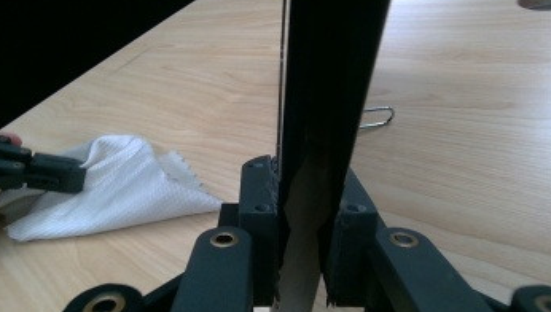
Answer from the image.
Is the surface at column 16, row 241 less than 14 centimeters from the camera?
No
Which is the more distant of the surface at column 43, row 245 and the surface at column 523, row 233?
The surface at column 43, row 245
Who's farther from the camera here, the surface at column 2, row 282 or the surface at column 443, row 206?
The surface at column 2, row 282
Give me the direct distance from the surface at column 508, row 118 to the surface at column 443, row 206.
Approx. 8.5 centimeters
